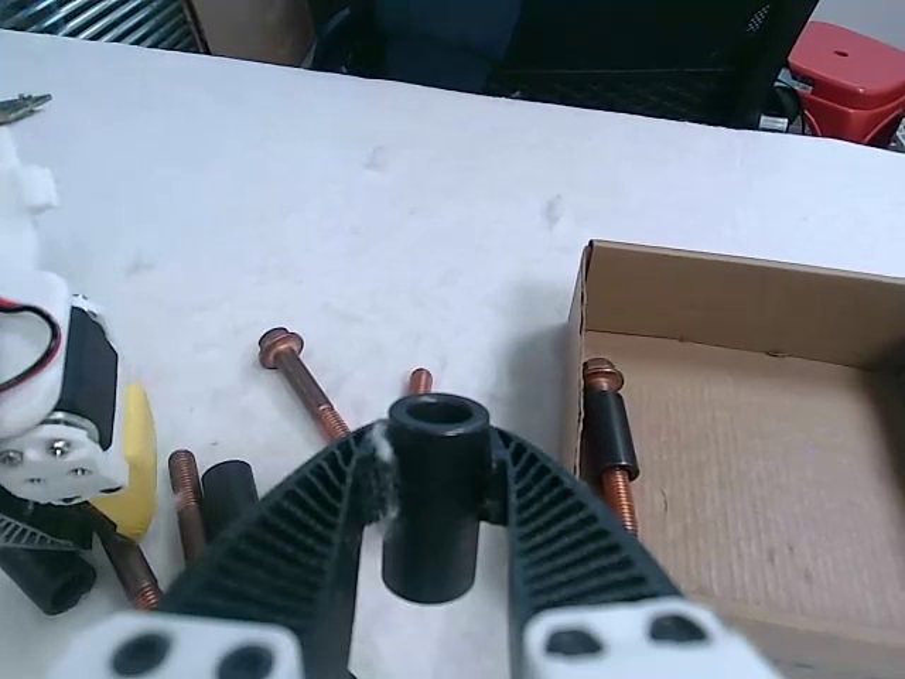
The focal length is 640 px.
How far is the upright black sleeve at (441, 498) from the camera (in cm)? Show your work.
Physical size ≈ 4.1 cm
Edge pixels: (437, 603), (445, 394)
Apparent size = √((445 − 437)² + (603 − 394)²) = 209 px
Distance = focal length × physical size ÷ apparent size = 640 × 4.1 ÷ 209 = 12.6 cm
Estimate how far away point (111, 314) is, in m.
0.30
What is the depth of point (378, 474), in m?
0.12
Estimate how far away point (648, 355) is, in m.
0.29
